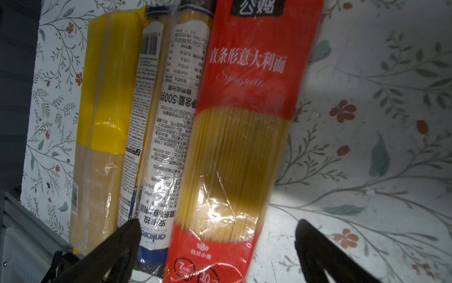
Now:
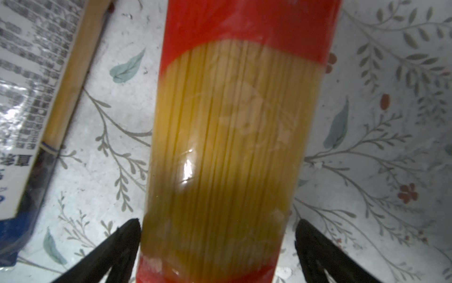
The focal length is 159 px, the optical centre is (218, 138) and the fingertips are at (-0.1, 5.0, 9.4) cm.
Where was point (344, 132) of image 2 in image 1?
[387, 160]
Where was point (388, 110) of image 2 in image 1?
[430, 132]
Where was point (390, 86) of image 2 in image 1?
[422, 113]
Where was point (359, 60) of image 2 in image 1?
[378, 102]
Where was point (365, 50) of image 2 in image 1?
[381, 93]
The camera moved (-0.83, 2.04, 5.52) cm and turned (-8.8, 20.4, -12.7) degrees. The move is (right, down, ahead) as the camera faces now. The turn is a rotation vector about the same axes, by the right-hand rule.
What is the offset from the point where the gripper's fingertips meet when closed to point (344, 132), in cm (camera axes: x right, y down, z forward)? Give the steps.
In image 1: (387, 160)
Lens distortion: small
Corrected for the turn = (387, 160) rotated by (8.8, -20.4, 12.7) degrees = (291, 155)
Disparity in x = 291 - 344 = -53 px
Pixels from centre = 291 - 218 = 73 px
Depth = (focal length × move right - pixels from centre × move ahead) / disparity = (159 × (-0.83) - 73 × 5.52) / (-53) = (-131.97 - 402.96) / (-53) = -534.93 / (-53) = 10.1 cm
Right of the camera = (x - centre x) × depth / focal length = (344 - 218) × 10.1 / 159 = 8.0 cm
Down from the camera = (y - centre y) × depth / focal length = (132 - 138) × 10.1 / 159 = -0.4 cm
Offset = (right, down, depth) - fingertips = (8.0, -0.4, 10.1) - (-0.1, 5.0, 9.4) = (8.1, -5.4, 0.7) cm
Is that point where the fingertips would close? no
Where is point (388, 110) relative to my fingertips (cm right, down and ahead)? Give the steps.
In image 1: (430, 132)
Lens distortion: small
Corrected for the turn = (430, 132) rotated by (8.8, -20.4, 12.7) degrees = (320, 141)
Disparity in x = 320 - 388 = -68 px
Pixels from centre = 320 - 218 = 102 px
Depth = (focal length × move right - pixels from centre × move ahead) / disparity = (159 × (-0.83) - 102 × 5.52) / (-68) = (-131.97 - 563.04) / (-68) = -695.01 / (-68) = 10.2 cm
Right of the camera = (x - centre x) × depth / focal length = (388 - 218) × 10.2 / 159 = 10.9 cm
Down from the camera = (y - centre y) × depth / focal length = (110 - 138) × 10.2 / 159 = -1.8 cm
Offset = (right, down, depth) - fingertips = (10.9, -1.8, 10.2) - (-0.1, 5.0, 9.4) = (11.0, -6.8, 0.8) cm
Is that point where the fingertips would close? no
